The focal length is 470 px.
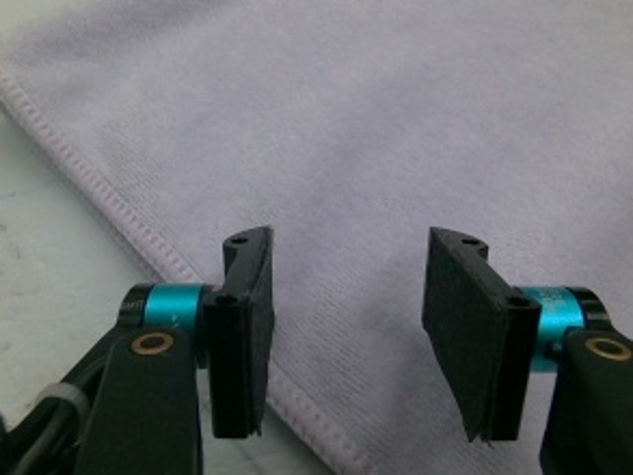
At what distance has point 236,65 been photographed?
160 mm

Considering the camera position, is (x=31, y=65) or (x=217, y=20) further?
(x=217, y=20)

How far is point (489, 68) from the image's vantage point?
17.2 cm

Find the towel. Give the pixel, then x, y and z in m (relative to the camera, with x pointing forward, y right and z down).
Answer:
(495, 115), at (0.160, 0.060, -0.041)

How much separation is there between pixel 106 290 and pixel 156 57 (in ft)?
0.276

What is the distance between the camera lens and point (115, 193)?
0.129 meters

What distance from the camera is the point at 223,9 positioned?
0.566 feet

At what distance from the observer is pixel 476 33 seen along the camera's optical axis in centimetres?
18.3

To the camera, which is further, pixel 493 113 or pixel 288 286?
pixel 493 113

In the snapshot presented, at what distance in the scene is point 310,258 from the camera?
0.113 metres

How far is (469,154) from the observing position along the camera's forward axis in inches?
5.69

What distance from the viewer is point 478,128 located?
155 millimetres

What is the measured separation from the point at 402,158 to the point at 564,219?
0.051 m

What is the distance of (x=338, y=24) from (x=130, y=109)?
3.31 inches

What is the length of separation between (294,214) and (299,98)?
5.3cm

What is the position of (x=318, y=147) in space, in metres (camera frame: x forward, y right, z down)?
(0.142, 0.001, -0.027)

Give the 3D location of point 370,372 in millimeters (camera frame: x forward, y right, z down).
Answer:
(112, 13, 32)

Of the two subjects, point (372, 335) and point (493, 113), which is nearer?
point (372, 335)
